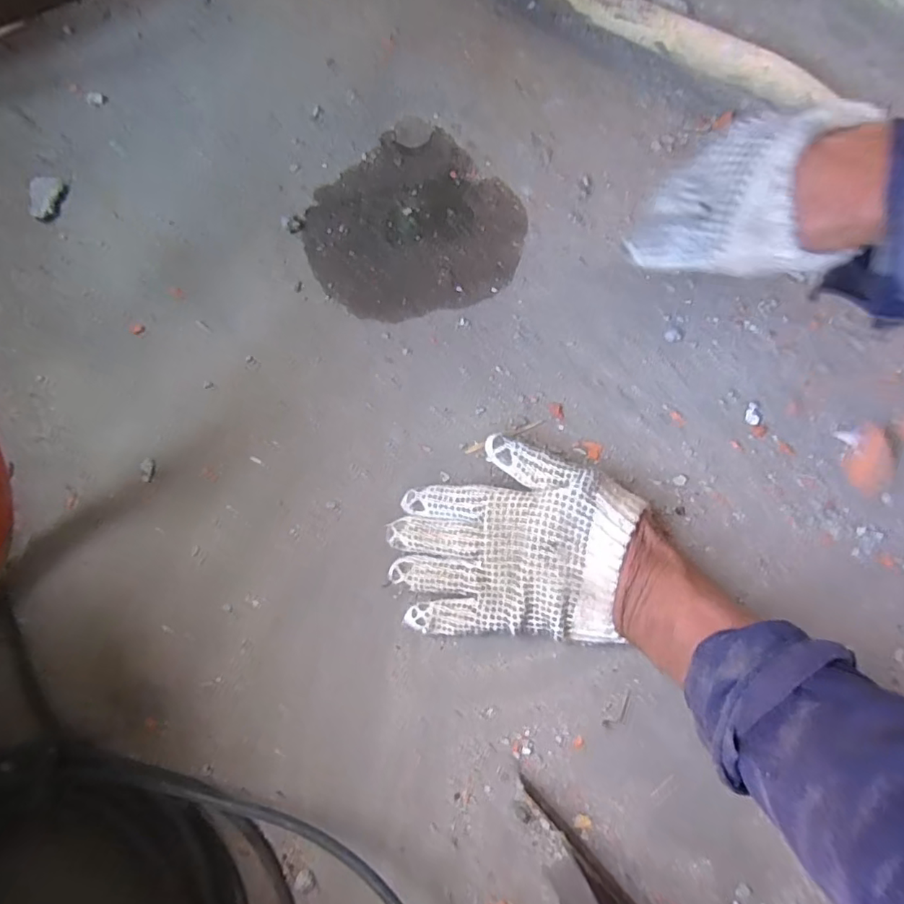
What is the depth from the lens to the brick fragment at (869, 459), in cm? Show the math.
Edge pixels: (873, 424), (873, 495)
True size across the line of sight: about 4.9 cm
Apparent size = 495 - 424 = 71 px
Focal length: about 550 px
Depth = focal length * true size / apparent size = 550 * 4.9 / 71 = 38.0 cm
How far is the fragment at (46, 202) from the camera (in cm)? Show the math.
Edge pixels: (47, 176), (47, 222)
True size across the line of sight: about 3.6 cm
Apparent size = 222 - 176 = 46 px
Depth = focal length * true size / apparent size = 550 * 3.6 / 46 = 43.0 cm
